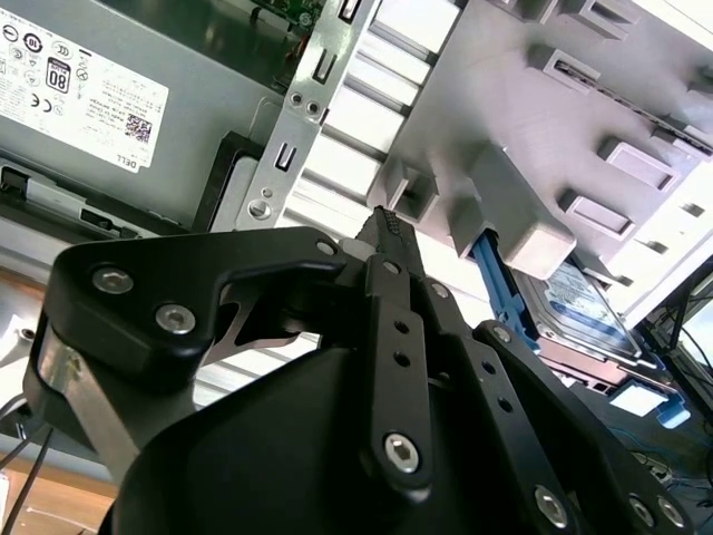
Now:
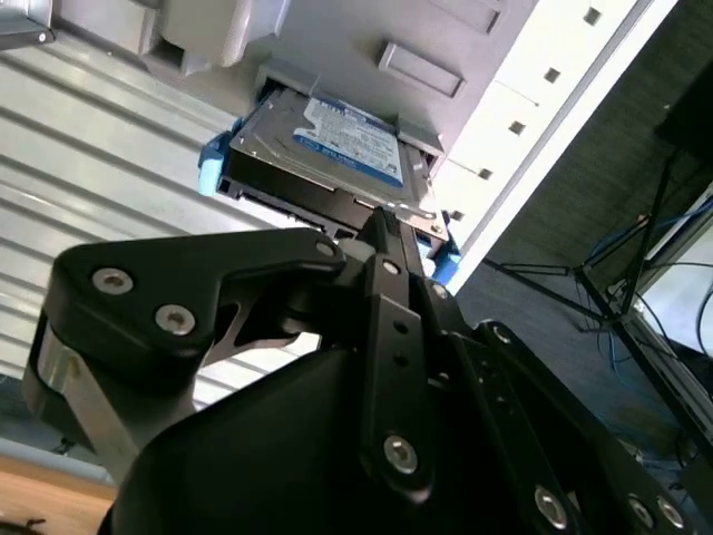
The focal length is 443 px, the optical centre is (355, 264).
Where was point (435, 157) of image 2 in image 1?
[608, 284]
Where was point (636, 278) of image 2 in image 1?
[683, 314]
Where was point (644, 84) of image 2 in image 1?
hidden
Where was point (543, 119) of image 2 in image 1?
[684, 244]
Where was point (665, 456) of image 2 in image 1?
[694, 474]
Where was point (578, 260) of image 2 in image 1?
hidden
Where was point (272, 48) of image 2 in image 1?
[475, 193]
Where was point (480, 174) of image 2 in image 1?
[620, 280]
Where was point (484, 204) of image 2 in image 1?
[622, 304]
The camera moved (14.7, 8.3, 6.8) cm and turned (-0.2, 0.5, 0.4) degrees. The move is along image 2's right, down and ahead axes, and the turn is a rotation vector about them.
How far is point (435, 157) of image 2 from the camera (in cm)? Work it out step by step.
Match in image 1: (608, 284)
Lens distortion: small
Without the rotation = (608, 284) rotated by (0.2, -0.5, -0.4) degrees = (603, 281)
Parallax in x = 603 - 435 = 168 px
Pixels from centre = 603 - 355 = 248 px
Depth = (focal length × move right - pixels from centre × move ahead) / parallax = (443 × 14.7 - 248 × 6.8) / 168 = (6512.1 - 1686.4) / 168 = 4825.7 / 168 = 28.7 cm
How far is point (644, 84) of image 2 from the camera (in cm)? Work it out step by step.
Match in image 1: hidden, so can't triangulate
Depth ≈ 103.7 cm
